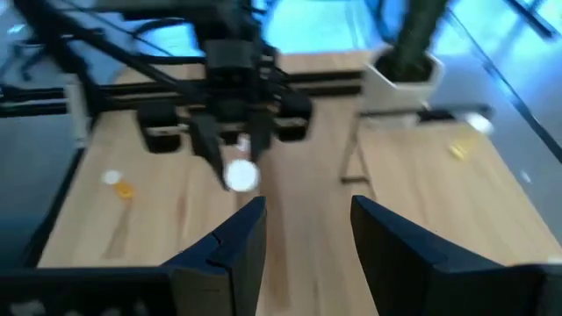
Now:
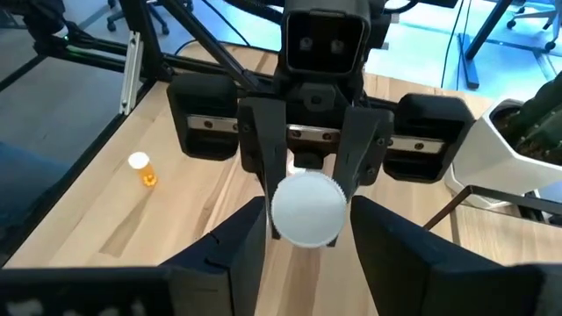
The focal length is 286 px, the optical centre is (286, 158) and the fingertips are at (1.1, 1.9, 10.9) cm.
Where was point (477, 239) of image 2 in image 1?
[374, 153]
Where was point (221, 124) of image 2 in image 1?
[173, 130]
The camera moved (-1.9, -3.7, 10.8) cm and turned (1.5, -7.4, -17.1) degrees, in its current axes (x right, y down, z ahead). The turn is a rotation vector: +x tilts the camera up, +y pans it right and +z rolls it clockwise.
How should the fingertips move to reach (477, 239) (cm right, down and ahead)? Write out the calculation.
In image 1: (374, 153)
Lens distortion: small
With the camera's turn undone = (374, 153) rotated by (-1.5, 7.4, 17.1) degrees = (412, 193)
Disparity in x = 412 - 477 = -65 px
Pixels from centre = 412 - 286 = 126 px
Depth = (focal length × move right - pixels from centre × move ahead) / disparity = (286 × (-1.9) - 126 × 10.8) / (-65) = (-543.4 - 1360.8) / (-65) = -1904.2 / (-65) = 29.3 cm
Right of the camera ≈ 19.8 cm
Down from the camera ≈ 8.4 cm
Offset = (right, down, depth) - fingertips = (19.8, 8.4, 29.3) - (1.1, 1.9, 10.9) = (18.7, 6.5, 18.4) cm
Would closing now pinch that exact spot? no
